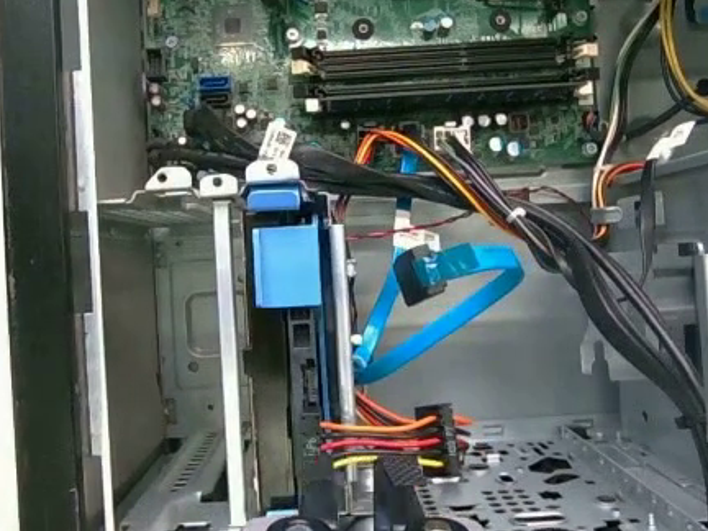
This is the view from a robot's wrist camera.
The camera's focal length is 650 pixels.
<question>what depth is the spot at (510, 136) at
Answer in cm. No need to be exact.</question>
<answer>Around 35 cm.</answer>
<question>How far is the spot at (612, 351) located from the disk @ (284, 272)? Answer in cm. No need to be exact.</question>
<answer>Around 18 cm.</answer>
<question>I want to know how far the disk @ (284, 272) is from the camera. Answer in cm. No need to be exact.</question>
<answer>Around 21 cm.</answer>
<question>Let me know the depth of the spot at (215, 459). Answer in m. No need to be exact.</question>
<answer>Around 0.29 m.</answer>
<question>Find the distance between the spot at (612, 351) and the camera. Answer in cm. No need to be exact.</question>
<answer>Around 31 cm.</answer>
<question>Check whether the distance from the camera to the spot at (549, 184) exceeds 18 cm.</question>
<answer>Yes.</answer>
